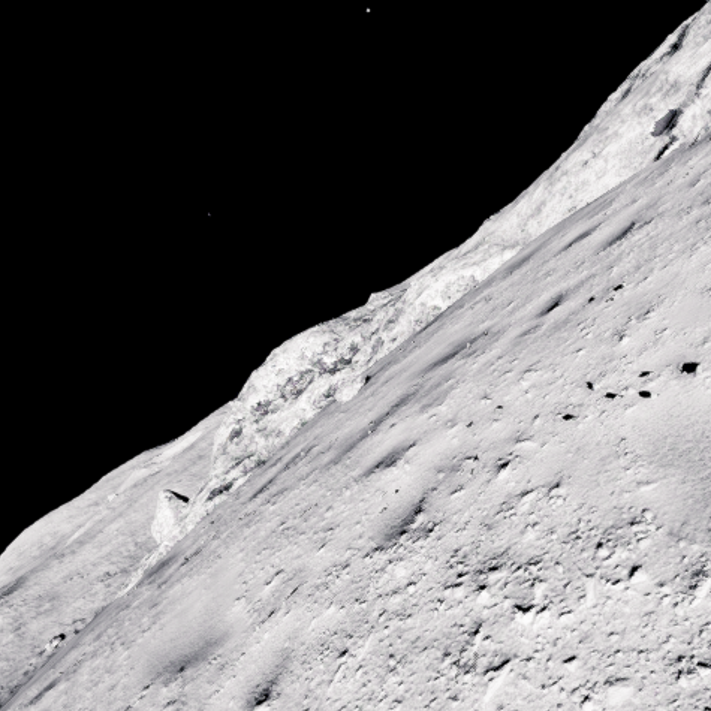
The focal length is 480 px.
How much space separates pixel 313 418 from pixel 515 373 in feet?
20.0

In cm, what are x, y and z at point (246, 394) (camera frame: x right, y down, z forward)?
(-273, 103, 1247)

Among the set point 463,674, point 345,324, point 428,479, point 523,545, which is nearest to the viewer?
point 463,674

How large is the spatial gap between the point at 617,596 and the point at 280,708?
2.13 meters

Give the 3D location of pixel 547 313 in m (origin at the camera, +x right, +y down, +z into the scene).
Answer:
(1.99, -0.42, 4.83)

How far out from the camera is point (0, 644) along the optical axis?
52.3 metres

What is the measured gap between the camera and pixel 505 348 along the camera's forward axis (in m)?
4.83

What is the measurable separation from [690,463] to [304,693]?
2.52 m

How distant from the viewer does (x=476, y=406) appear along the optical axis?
4.12m

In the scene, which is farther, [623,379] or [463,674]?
[623,379]

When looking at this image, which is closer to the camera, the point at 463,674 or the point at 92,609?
the point at 463,674

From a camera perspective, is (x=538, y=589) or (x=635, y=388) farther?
(x=635, y=388)

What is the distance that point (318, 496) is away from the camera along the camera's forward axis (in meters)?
4.99

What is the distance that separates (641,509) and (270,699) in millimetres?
2520

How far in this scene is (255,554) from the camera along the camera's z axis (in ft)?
15.9

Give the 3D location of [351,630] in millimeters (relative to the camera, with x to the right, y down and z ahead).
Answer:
(-20, 1745, 2937)

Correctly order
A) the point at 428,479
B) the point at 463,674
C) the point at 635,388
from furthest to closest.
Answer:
the point at 428,479
the point at 635,388
the point at 463,674

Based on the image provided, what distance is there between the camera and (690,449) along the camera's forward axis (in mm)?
2245

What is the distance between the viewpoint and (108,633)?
647 centimetres

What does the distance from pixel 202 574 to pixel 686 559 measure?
16.8 ft

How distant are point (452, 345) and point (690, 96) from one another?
17.6 ft

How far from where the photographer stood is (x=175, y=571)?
264 inches

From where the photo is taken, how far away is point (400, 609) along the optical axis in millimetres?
2778
